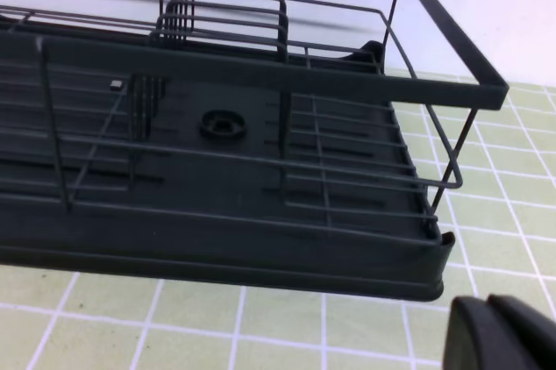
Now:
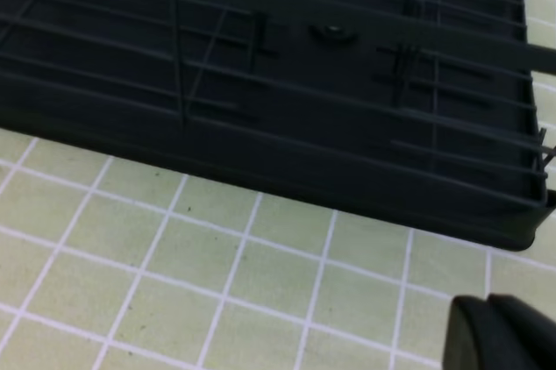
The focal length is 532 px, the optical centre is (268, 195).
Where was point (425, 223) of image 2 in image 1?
[335, 284]
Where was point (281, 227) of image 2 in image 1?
[187, 310]
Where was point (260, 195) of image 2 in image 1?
[161, 282]
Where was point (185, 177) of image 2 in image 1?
[76, 275]
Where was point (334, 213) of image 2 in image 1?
[243, 289]
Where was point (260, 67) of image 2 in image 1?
[151, 165]
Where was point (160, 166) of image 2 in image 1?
[46, 266]
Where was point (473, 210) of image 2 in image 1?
[377, 261]
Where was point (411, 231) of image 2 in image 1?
[323, 296]
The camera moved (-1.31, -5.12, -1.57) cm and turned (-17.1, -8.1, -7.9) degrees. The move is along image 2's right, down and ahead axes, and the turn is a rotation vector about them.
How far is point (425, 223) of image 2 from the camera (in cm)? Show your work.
In image 1: (335, 284)
Lens distortion: small
Corrected for the turn = (335, 284) rotated by (17.1, 8.1, 7.9) degrees = (411, 138)
Disparity in y = 138 - 223 = -85 px
Pixels from centre = 138 - 195 = -57 px
Depth = (focal length * move down - pixels from centre * move ahead) / disparity = (532 * (-5.12) - (-57) * (-1.57)) / (-85) = (-2723.84 - 89.49) / (-85) = -2813.33 / (-85) = 33.1 cm
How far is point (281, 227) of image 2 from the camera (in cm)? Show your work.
In image 1: (187, 310)
Lens distortion: small
Corrected for the turn = (187, 310) rotated by (17.1, 8.1, 7.9) degrees = (260, 142)
Disparity in y = 142 - 227 = -85 px
Pixels from centre = 142 - 195 = -53 px
Depth = (focal length * move down - pixels from centre * move ahead) / disparity = (532 * (-5.12) - (-53) * (-1.57)) / (-85) = (-2723.84 - 83.21) / (-85) = -2807.05 / (-85) = 33.0 cm
